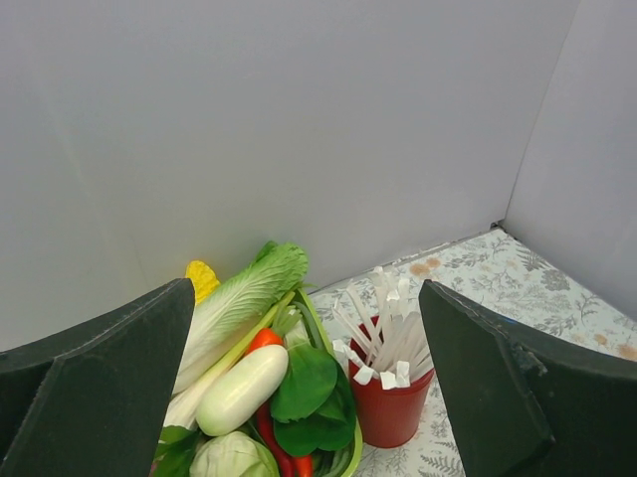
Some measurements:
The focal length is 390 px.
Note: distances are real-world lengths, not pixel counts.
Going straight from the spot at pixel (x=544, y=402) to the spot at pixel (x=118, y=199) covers 0.539 metres.
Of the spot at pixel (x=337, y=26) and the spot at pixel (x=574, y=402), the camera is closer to the spot at pixel (x=574, y=402).
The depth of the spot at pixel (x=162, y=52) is 0.442 metres.
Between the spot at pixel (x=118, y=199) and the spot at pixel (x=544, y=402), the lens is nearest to the spot at pixel (x=544, y=402).
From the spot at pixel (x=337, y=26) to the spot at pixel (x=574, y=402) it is 0.546 metres.
